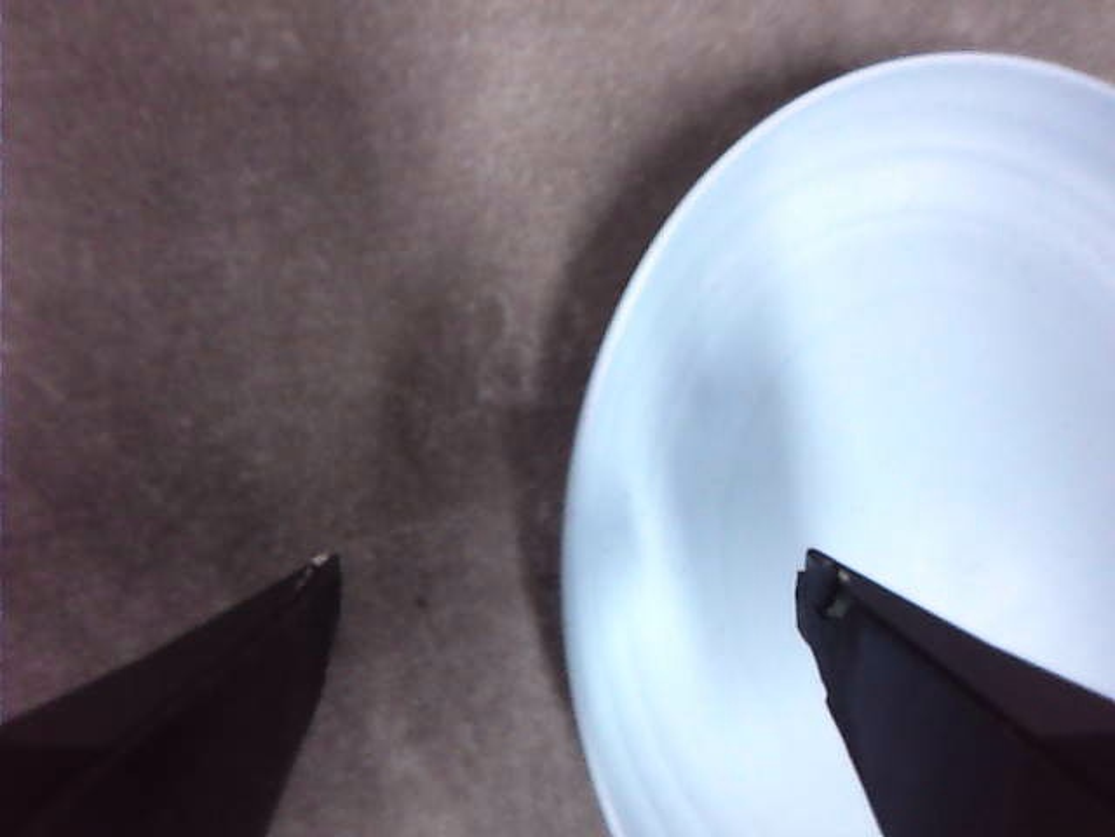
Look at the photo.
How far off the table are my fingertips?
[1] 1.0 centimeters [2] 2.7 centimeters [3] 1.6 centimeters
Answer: 2
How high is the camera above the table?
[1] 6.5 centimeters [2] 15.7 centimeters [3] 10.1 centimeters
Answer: 2
